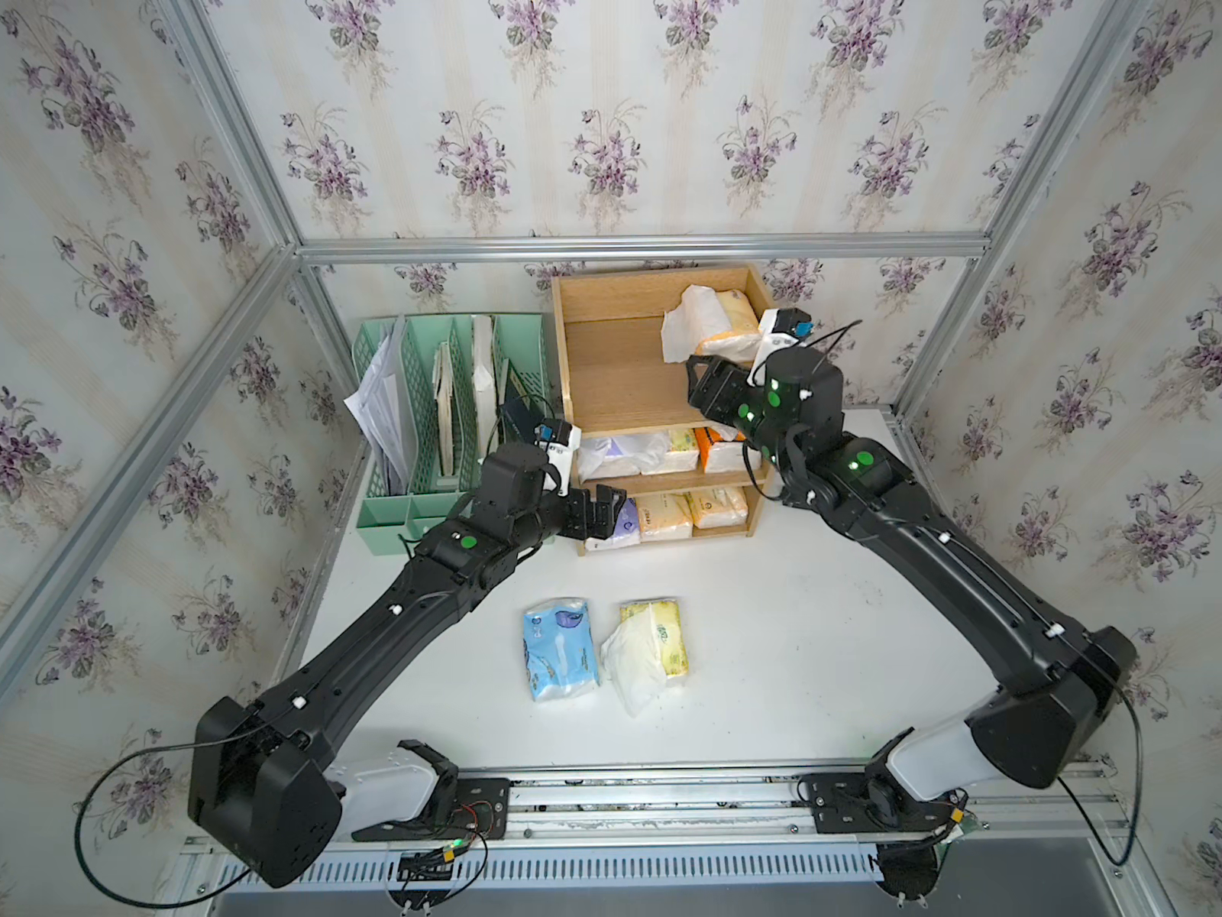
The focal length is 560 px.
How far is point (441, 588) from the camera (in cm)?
51.0
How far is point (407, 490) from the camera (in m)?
0.982
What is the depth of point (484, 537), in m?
0.570
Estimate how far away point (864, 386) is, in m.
1.240
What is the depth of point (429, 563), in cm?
53.0
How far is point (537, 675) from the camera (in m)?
0.835
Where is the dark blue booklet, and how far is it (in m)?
(522, 424), 1.034 m
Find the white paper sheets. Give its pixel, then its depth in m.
(393, 436), 0.911 m
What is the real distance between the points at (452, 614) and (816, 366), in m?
0.406
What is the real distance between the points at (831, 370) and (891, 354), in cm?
79.0
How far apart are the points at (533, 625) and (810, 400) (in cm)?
58.1
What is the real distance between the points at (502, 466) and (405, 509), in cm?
47.6
